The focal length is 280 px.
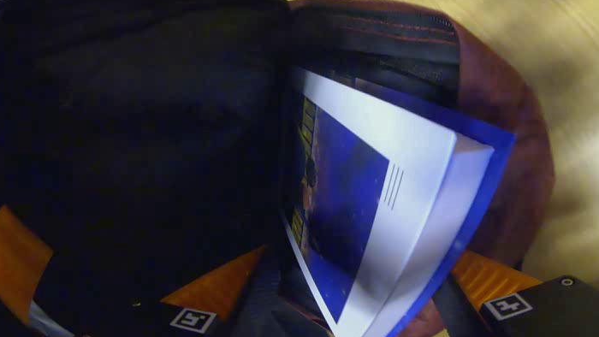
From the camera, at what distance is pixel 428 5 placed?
0.177 m

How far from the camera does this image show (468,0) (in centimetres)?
14.6

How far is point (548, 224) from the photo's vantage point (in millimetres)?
137

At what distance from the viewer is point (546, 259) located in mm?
137

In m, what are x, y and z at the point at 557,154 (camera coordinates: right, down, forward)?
(0.173, -0.003, 0.125)

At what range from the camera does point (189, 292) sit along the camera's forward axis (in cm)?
10.4

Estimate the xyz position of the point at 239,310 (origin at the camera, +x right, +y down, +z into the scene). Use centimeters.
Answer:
(-2.6, 6.7, 9.7)

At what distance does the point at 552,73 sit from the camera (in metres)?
0.114

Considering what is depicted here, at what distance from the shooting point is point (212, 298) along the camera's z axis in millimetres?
102

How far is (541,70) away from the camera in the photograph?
121 mm

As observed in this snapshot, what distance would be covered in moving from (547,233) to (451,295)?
129mm

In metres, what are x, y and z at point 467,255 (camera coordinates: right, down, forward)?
(0.084, 0.055, 0.117)

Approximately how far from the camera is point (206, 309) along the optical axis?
9.2 centimetres
